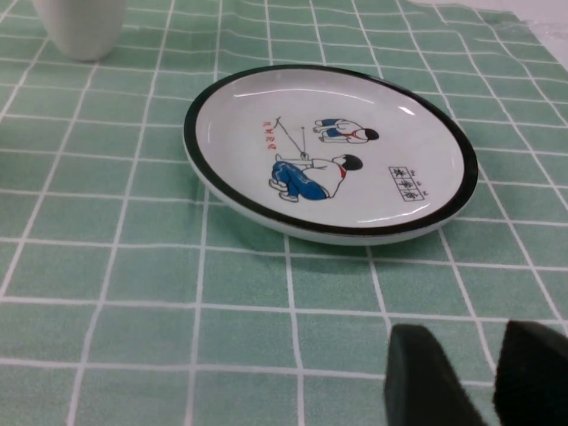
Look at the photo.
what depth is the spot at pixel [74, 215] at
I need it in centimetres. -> 30.9 centimetres.
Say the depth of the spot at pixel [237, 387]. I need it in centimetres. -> 24.1 centimetres.
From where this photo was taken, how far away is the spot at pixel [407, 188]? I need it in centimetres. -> 35.7 centimetres.
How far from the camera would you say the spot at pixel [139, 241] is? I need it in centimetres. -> 30.0 centimetres.
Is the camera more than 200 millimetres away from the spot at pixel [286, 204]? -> Yes.
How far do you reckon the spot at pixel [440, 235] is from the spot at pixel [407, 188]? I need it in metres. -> 0.040 metres.
